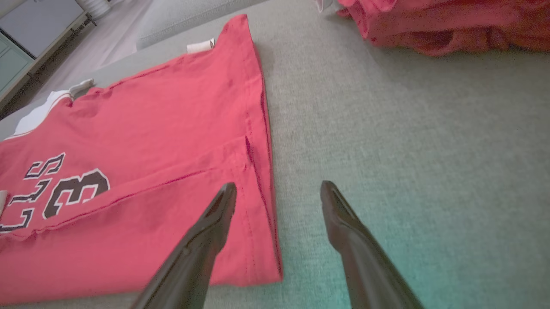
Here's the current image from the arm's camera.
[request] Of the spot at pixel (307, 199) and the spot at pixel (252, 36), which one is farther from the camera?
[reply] the spot at pixel (252, 36)
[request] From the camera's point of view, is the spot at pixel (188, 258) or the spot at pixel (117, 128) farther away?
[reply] the spot at pixel (117, 128)
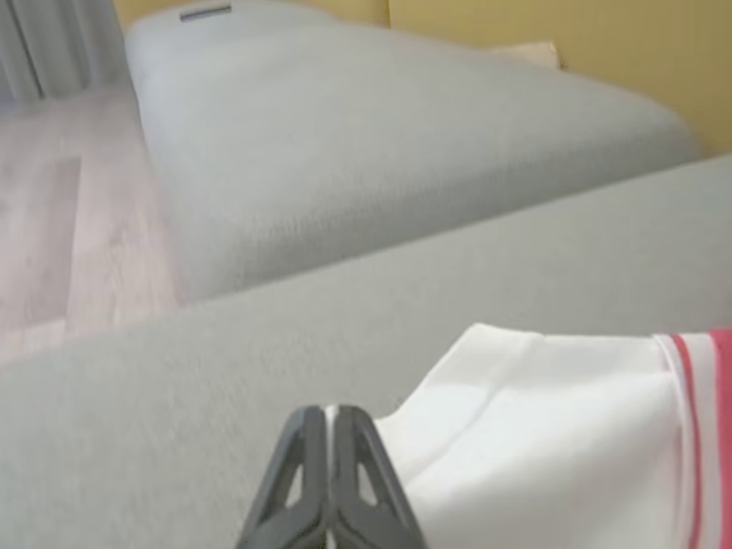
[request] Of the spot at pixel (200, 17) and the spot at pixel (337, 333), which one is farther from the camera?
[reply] the spot at pixel (200, 17)
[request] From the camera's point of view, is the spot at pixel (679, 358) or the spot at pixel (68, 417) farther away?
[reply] the spot at pixel (68, 417)
